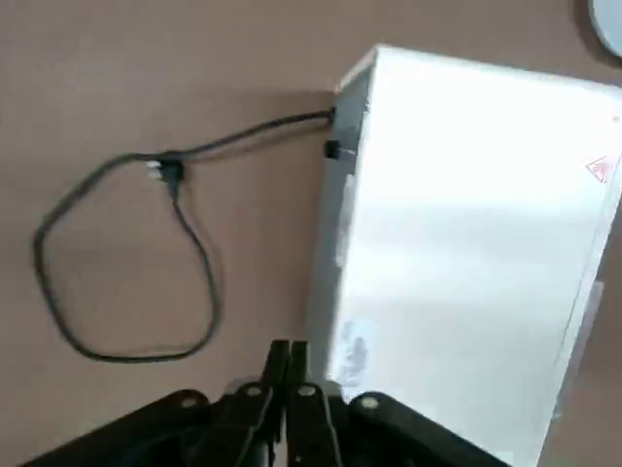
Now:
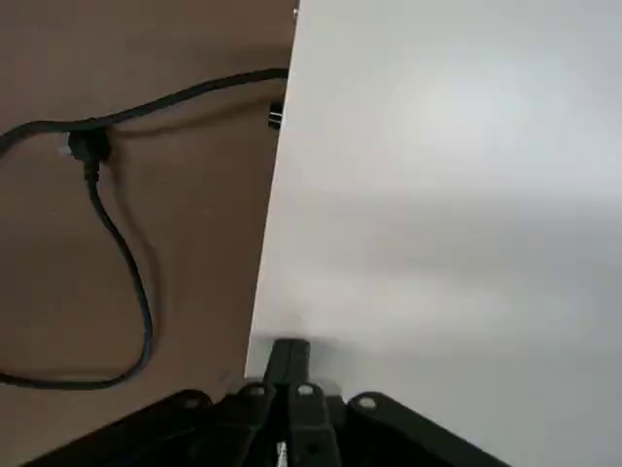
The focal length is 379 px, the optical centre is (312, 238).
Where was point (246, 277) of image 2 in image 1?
[290, 266]
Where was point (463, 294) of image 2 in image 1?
[461, 257]
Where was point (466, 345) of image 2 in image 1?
[463, 286]
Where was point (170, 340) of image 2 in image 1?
[231, 318]
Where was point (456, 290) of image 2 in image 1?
[457, 254]
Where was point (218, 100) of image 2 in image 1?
[267, 133]
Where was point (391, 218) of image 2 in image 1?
[420, 216]
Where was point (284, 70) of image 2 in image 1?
[326, 112]
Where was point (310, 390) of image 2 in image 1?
on the gripper
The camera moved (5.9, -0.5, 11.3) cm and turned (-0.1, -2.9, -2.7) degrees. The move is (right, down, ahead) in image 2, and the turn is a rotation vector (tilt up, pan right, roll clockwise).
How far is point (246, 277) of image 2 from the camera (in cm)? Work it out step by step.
Match in image 1: (290, 266)
Lens distortion: small
With the camera's turn undone = (290, 266) rotated by (0.1, 2.9, 2.7) degrees = (308, 265)
Shift in x = 308 − 246 = 62 px
Pixels from centre = 308 − 312 = -4 px
Depth = (focal length × move right − pixels from centre × move ahead) ÷ shift = (379 × 5.9 − (-4) × 11.3) ÷ 62 = (2236.1 − (-45.2)) ÷ 62 = 2281.3 ÷ 62 = 36.8 cm
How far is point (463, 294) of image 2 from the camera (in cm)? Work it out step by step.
Match in image 1: (461, 257)
Lens distortion: small
With the camera's turn undone = (461, 257) rotated by (0.1, 2.9, 2.7) degrees = (483, 264)
Shift in y = 264 − 294 = -30 px
Pixels from centre = 264 − 238 = 26 px
Depth = (focal length × move down − pixels from centre × move ahead) ÷ shift = (379 × (-0.5) − 26 × 11.3) ÷ (-30) = (-189.5 − 293.8) ÷ (-30) = -483.3 ÷ (-30) = 16.1 cm
